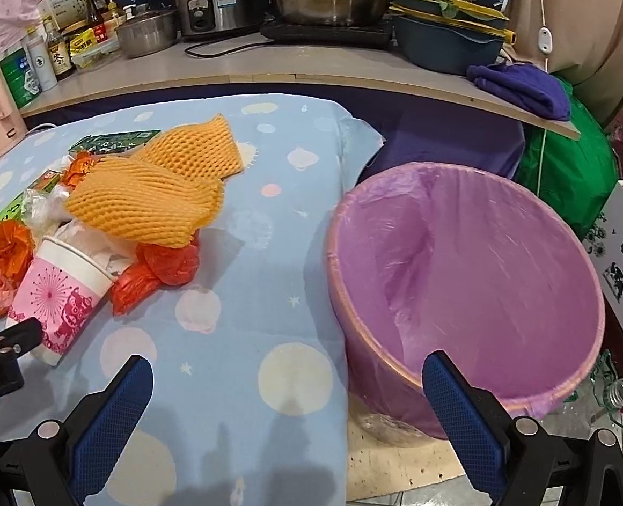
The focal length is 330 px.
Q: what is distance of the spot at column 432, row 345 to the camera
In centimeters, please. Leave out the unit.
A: 39.8
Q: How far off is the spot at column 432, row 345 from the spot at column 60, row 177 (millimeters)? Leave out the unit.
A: 522
